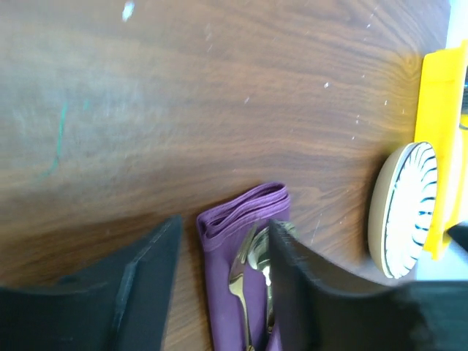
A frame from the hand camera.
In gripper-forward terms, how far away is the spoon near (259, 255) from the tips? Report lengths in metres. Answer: 0.009
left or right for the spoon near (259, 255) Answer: right
